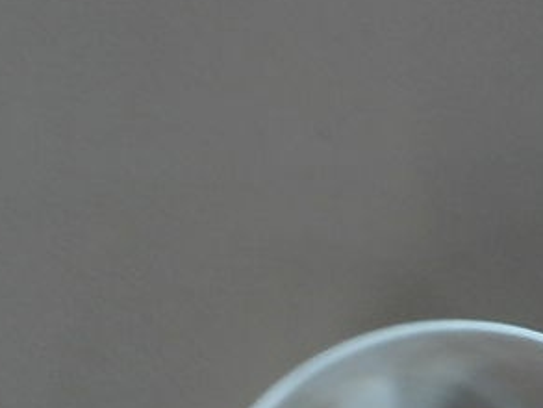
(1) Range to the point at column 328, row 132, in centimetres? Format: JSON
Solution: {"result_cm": 23.2}
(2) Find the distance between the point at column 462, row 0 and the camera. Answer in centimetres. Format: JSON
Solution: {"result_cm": 23.3}
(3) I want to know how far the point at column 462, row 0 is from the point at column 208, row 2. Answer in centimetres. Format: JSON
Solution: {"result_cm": 7.0}
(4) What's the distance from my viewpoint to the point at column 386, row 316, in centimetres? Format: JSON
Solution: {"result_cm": 22.5}
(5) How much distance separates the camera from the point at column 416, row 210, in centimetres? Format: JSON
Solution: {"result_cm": 22.8}
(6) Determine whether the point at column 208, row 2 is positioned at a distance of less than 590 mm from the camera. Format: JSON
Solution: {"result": true}
